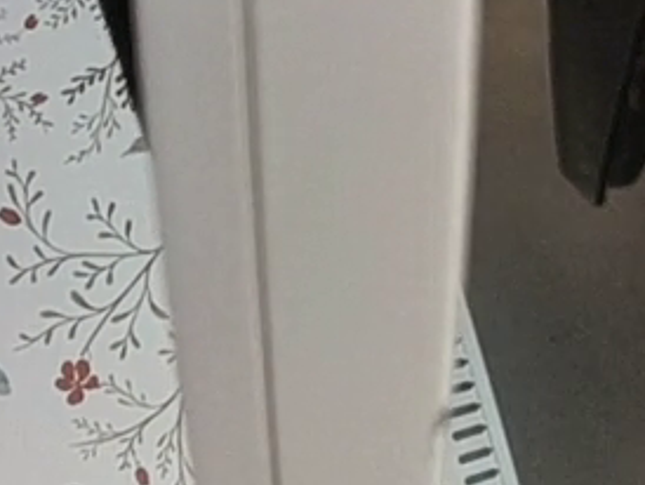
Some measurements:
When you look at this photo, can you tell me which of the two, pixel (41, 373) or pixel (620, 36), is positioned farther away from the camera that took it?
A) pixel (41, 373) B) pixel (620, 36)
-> A
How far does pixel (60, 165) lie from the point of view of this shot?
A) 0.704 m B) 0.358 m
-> B
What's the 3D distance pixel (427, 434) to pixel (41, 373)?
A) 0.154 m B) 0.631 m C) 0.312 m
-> C
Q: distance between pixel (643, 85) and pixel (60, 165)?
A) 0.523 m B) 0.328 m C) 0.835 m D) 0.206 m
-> B
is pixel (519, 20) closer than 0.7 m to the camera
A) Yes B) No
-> A
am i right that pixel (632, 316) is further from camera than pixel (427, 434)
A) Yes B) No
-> A
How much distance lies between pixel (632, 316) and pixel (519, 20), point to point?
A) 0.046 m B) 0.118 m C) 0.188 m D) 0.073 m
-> C
